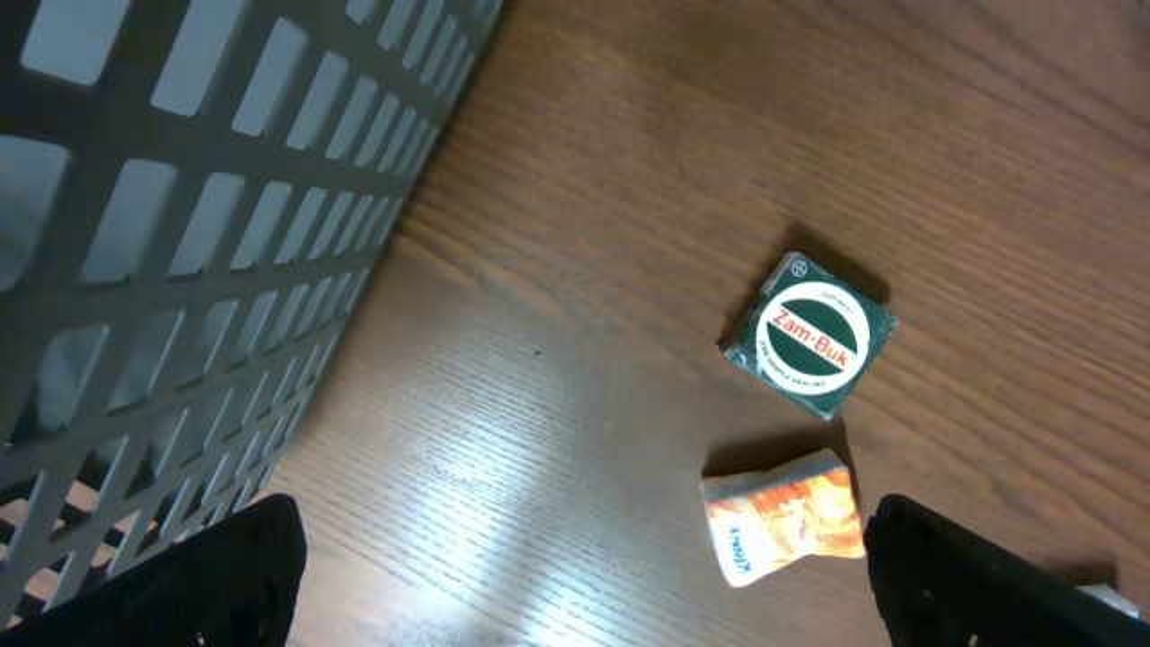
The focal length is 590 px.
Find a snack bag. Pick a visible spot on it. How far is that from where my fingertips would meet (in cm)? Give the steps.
Where the fingertips would meet: at (573, 531), depth ~ 9.5 cm
Snack bag: at (780, 511), depth ~ 28.9 cm
Ahead = object depth - fingertip depth = 28.9 - 9.5 = 19.4 cm
Right of the fingertips ~ 10.1 cm
Down from the fingertips ~ 5.9 cm
Total distance = sqrt(ahead**2 + right**2 + down**2) = sqrt(19.4**2 + 10.1**2 + 5.9**2) = 22.7 cm
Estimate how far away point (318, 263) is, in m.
0.230
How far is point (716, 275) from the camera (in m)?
0.312
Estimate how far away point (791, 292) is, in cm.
28.5
